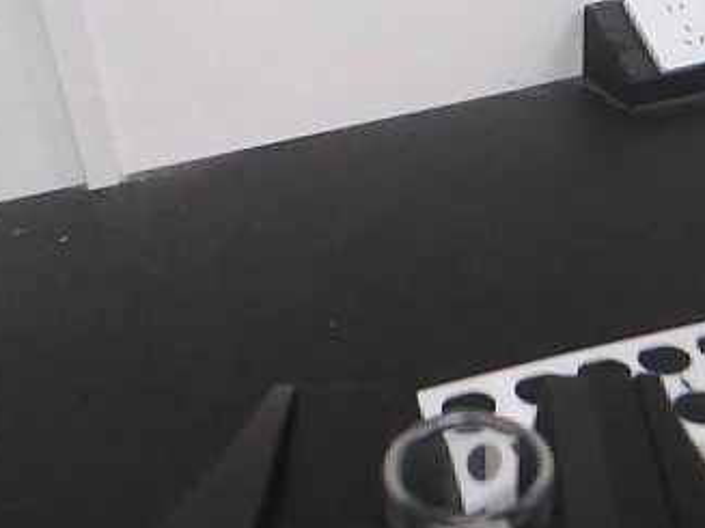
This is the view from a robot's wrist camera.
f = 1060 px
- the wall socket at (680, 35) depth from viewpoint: 35.4 inches
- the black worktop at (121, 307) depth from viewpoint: 28.0 inches
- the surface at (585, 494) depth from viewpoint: 3.8 inches
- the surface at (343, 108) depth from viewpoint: 35.8 inches
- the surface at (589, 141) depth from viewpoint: 33.4 inches
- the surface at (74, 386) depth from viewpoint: 25.3 inches
